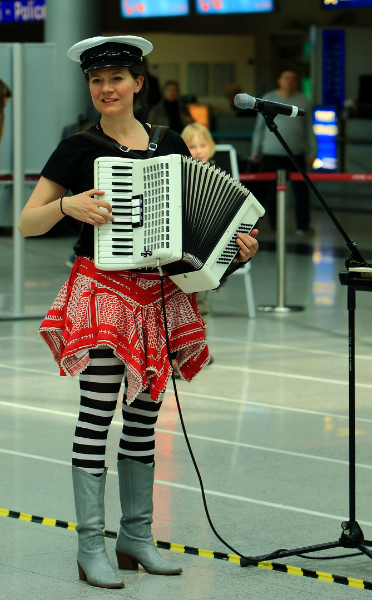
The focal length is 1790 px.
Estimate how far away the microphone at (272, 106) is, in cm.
612.1
